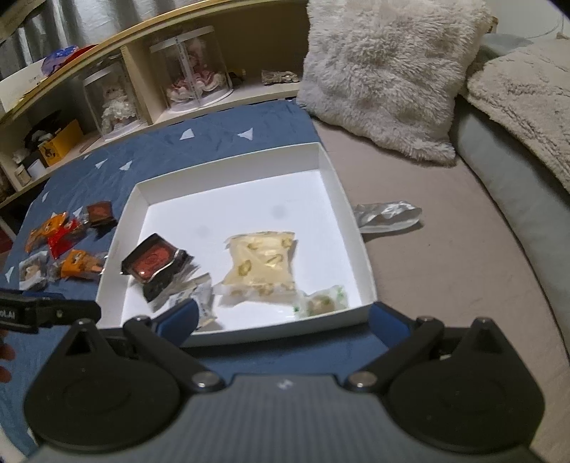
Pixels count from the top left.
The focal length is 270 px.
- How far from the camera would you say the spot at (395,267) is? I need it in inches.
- 12.2 in
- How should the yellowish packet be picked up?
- Grip it gently so the thin wrapper doesn't tear and the contents aren't crushed.
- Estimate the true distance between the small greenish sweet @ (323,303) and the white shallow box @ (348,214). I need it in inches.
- 4.2 in
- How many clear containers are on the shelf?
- There are two clear containers on the shelf.
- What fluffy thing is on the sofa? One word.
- Cushion
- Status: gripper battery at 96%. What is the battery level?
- The gripper battery is at 96%.
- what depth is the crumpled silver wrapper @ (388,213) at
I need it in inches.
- 13.8 in
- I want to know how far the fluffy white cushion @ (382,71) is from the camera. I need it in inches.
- 14.1 in
